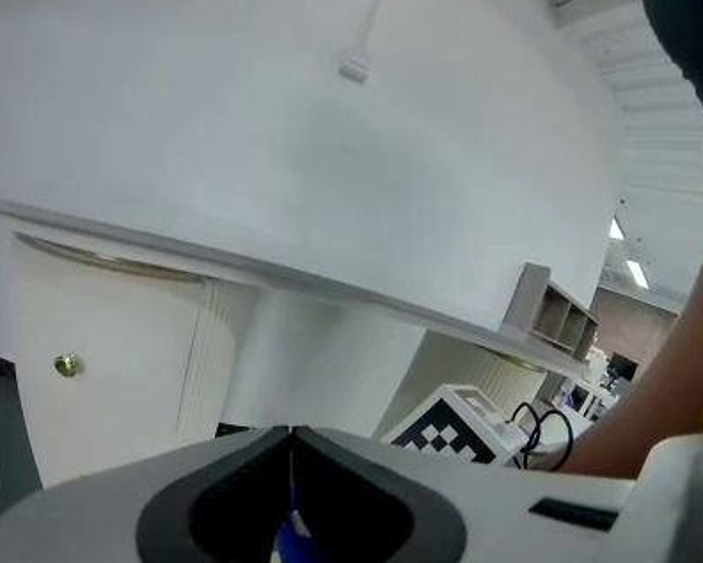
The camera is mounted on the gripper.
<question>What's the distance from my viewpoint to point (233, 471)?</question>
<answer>63 mm</answer>
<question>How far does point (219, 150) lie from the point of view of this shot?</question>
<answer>620 mm</answer>
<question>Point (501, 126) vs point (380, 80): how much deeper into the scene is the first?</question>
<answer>211 mm</answer>
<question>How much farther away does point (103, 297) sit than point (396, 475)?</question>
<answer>118 mm</answer>
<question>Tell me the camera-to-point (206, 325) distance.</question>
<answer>281 mm</answer>
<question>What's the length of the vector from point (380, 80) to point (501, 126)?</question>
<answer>536 mm</answer>
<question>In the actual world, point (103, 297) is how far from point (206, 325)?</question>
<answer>121 mm</answer>
